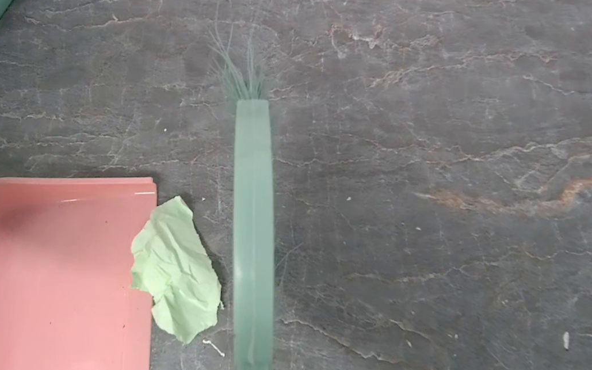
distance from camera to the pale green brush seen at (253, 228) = 8.7 cm.
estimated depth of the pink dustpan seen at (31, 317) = 22.4 cm.
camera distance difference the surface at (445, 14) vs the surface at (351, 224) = 5.8 cm.
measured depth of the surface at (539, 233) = 26.6 cm.
